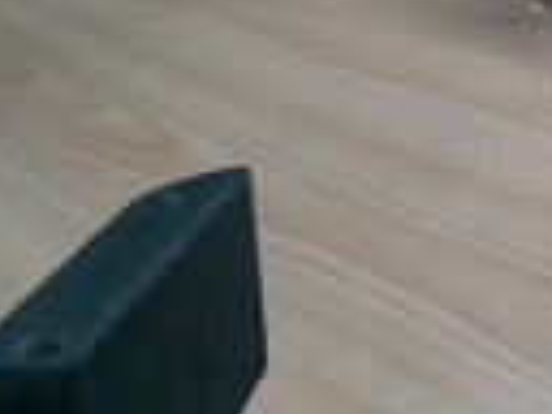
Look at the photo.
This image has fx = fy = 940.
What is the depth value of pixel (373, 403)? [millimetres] 194mm
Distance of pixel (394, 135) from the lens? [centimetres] 26.1cm
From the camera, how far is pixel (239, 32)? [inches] 13.0in
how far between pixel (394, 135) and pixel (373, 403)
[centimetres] 9.1cm
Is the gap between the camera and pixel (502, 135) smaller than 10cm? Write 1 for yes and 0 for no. 0
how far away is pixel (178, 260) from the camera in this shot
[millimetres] 83mm
